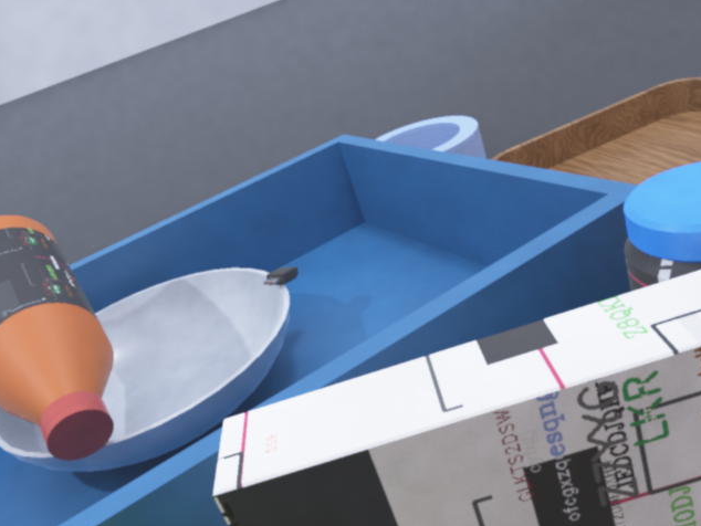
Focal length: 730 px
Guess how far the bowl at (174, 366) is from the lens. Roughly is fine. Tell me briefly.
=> About 48cm from the camera.
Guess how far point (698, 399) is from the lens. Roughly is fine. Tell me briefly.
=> About 22cm from the camera.
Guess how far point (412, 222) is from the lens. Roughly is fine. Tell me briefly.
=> About 54cm from the camera.
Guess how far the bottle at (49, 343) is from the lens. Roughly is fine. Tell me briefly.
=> About 35cm from the camera.
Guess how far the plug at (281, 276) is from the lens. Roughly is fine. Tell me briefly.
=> About 44cm from the camera.
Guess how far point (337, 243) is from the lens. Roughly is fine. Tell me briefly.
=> About 59cm from the camera.
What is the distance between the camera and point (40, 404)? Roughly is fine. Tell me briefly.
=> Somewhere near 34cm.
